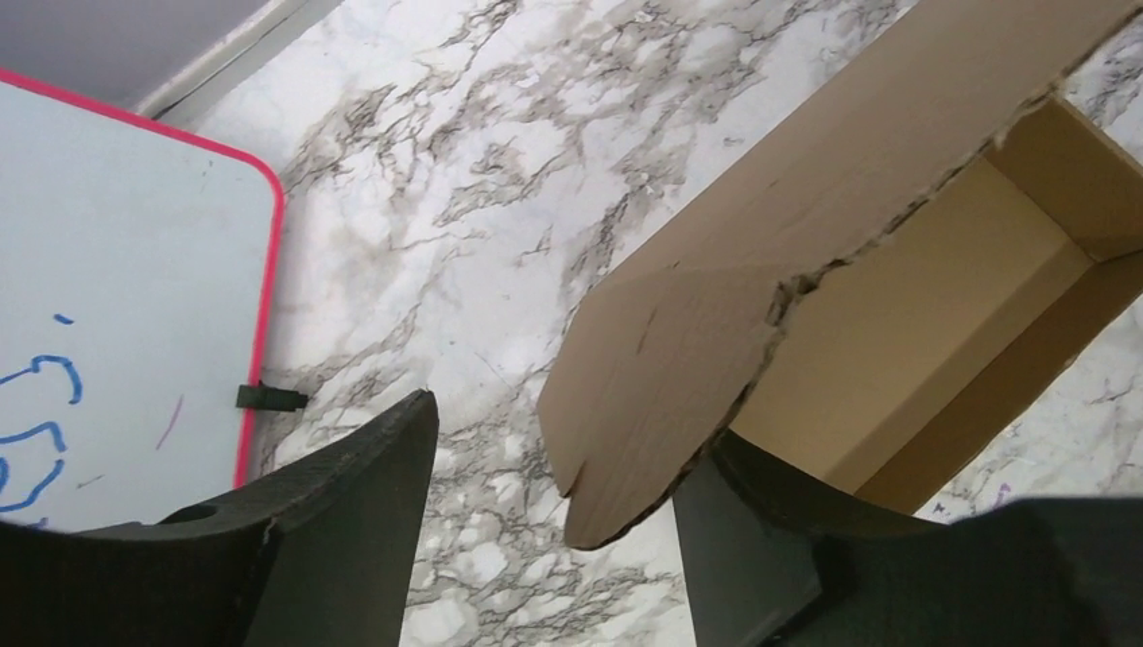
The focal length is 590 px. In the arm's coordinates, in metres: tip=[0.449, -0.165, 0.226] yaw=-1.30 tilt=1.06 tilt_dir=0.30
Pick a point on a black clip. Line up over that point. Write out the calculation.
Black clip: pixel (263, 398)
Spot straight below the gripper: (581, 424)
Offset right in the image: about -0.179 m
Offset up in the image: about 0.014 m
Image right, in the arm's axes = (cos(yaw), sin(yaw)) = (cos(-1.30), sin(-1.30)) = (0.267, -0.964)
Image up, in the arm's axes = (-sin(yaw), cos(yaw)) = (0.964, 0.267)
Move = offset right * image right + offset up * image up = -0.179 * (0.267, -0.964) + 0.014 * (0.964, 0.267) = (-0.034, 0.176) m
Target = tip + move = (0.449, -0.165) + (-0.034, 0.176) = (0.415, 0.011) m
Distance to move = sqrt((-0.034)^2 + 0.176^2) = 0.179 m
Lined up to begin with (within 0.02 m)? 0.179 >= 0.02, so no
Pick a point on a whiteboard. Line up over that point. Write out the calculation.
Whiteboard: pixel (140, 209)
Spot straight below the gripper: (581, 424)
Offset right in the image: about -0.220 m
Offset up in the image: about 0.107 m
Image right, in the arm's axes = (cos(yaw), sin(yaw)) = (cos(-1.30), sin(-1.30)) = (0.267, -0.964)
Image up, in the arm's axes = (-sin(yaw), cos(yaw)) = (0.964, 0.267)
Move = offset right * image right + offset up * image up = -0.220 * (0.267, -0.964) + 0.107 * (0.964, 0.267) = (0.044, 0.241) m
Target = tip + move = (0.449, -0.165) + (0.044, 0.241) = (0.493, 0.076) m
Distance to move = sqrt(0.044^2 + 0.241^2) = 0.245 m
Lined up to begin with (within 0.02 m)? 0.245 >= 0.02, so no
